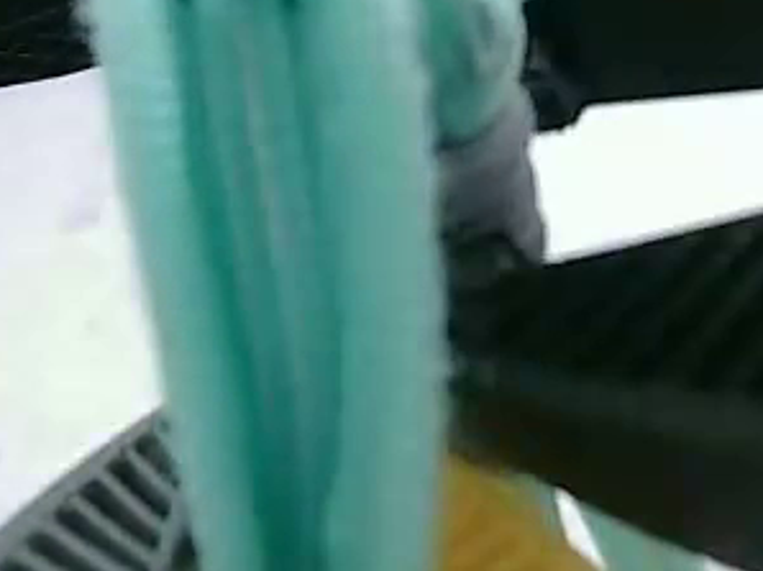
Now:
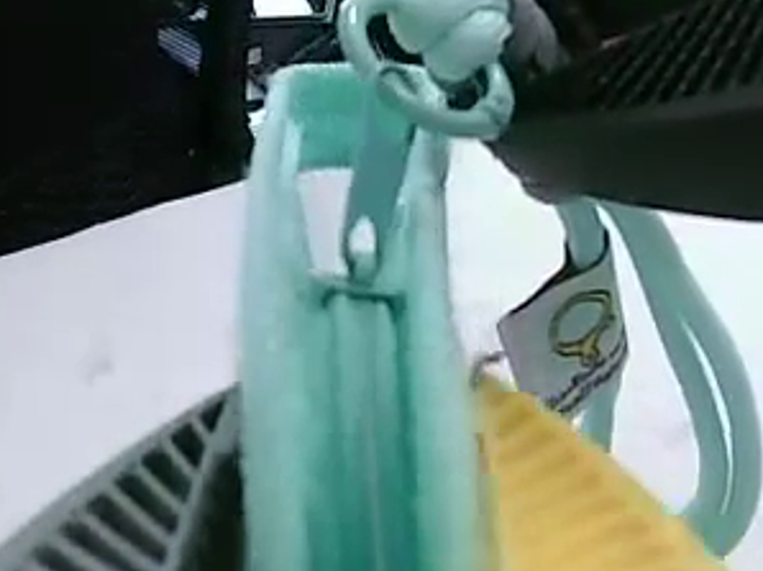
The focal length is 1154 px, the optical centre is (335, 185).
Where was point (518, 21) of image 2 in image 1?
moved
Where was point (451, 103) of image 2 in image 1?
moved
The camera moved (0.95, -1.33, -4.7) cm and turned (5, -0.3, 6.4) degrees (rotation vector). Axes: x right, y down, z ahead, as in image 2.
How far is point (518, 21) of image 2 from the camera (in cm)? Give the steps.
Same point in image 1: it moved, so can't triangulate
Depth by eye ≈ 14.9 cm
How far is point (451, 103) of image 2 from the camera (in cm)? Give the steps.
Same point in image 1: it moved, so can't triangulate
Depth by eye ≈ 14.5 cm
